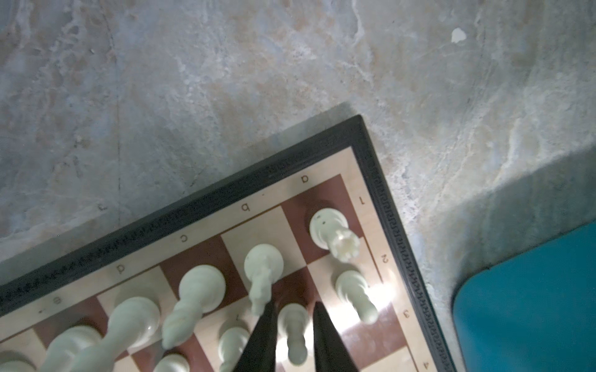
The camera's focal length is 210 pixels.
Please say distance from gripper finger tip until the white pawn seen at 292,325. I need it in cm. about 0.7 cm
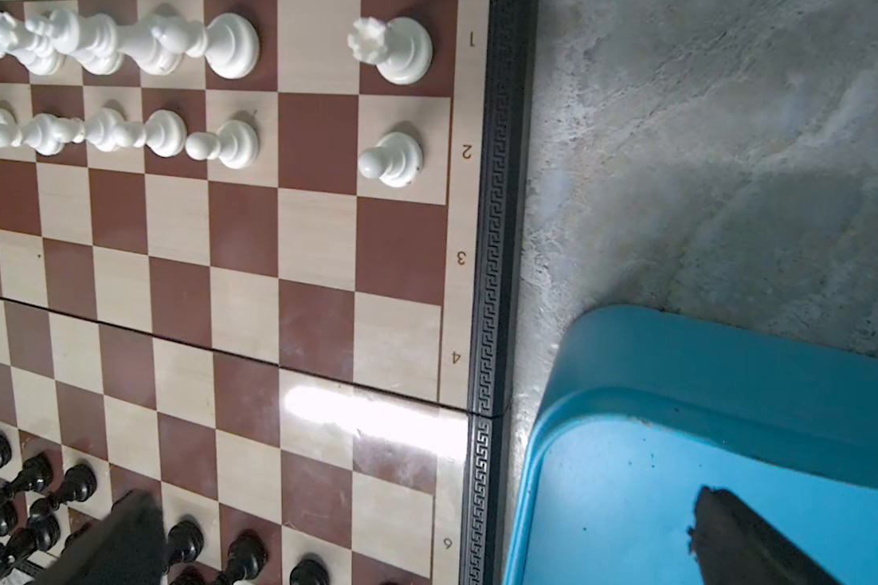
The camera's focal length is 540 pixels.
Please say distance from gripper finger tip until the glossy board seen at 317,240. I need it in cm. about 10.8 cm
